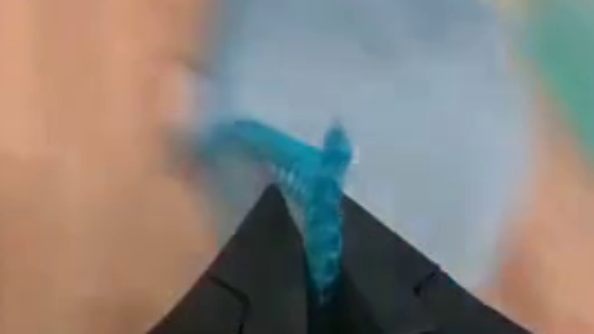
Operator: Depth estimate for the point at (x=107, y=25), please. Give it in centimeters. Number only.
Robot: 49.7
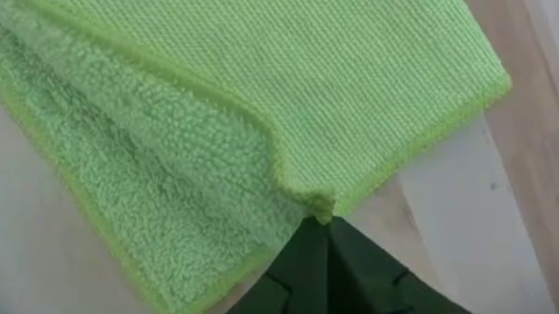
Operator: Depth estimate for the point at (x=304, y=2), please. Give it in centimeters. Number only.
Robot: 15.0
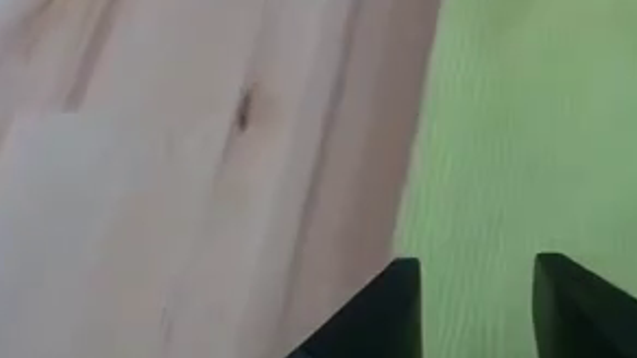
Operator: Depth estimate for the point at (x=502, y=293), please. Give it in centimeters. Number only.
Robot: 14.0
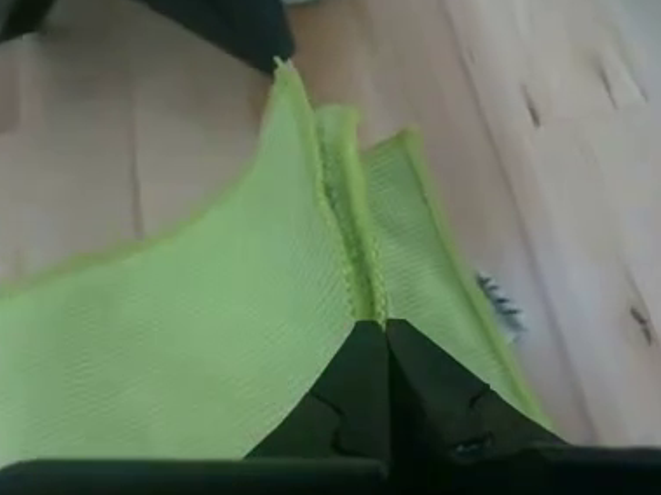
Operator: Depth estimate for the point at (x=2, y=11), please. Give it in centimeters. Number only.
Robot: 18.8
